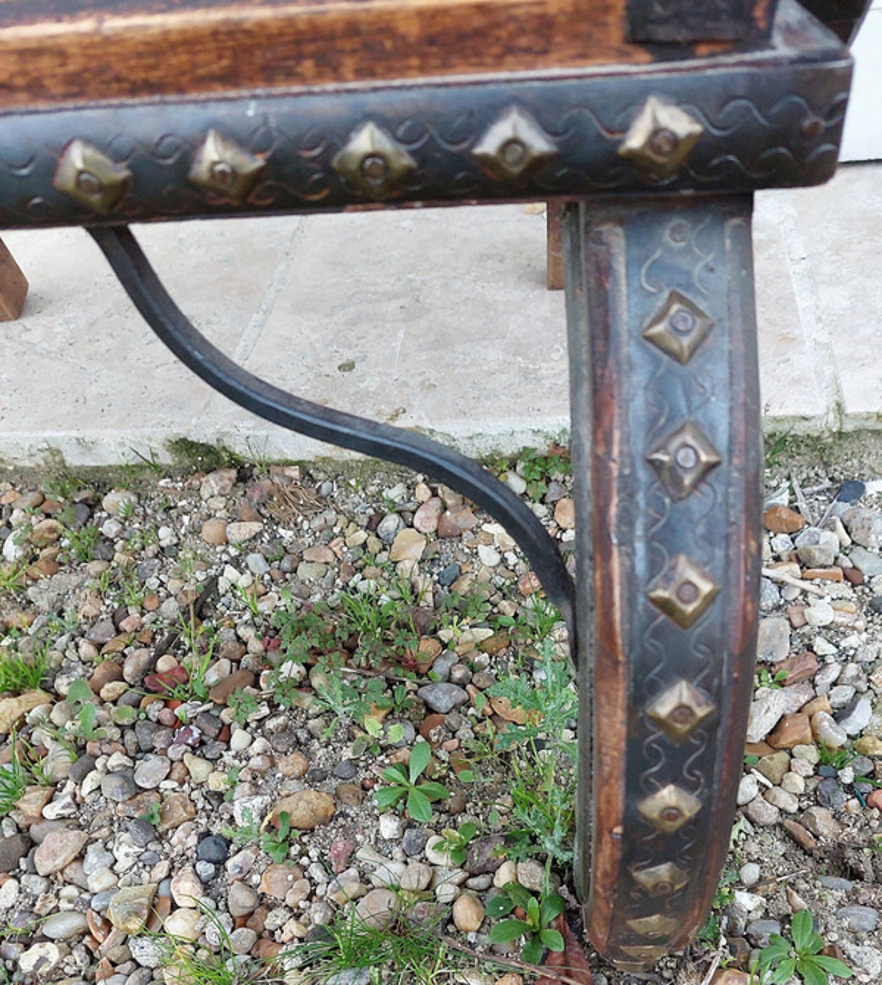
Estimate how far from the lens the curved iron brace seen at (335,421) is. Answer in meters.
The camera is 0.684 meters from the curved iron brace seen at (335,421).
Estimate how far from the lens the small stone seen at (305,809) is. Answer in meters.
The camera is 0.937 meters from the small stone seen at (305,809).
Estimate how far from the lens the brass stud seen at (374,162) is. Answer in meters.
The camera is 0.569 meters from the brass stud seen at (374,162).
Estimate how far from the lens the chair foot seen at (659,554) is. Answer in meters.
The camera is 0.592 meters from the chair foot seen at (659,554).
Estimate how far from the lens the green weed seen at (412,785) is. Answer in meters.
The camera is 0.921 meters from the green weed seen at (412,785).
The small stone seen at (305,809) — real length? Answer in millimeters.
around 37 millimeters
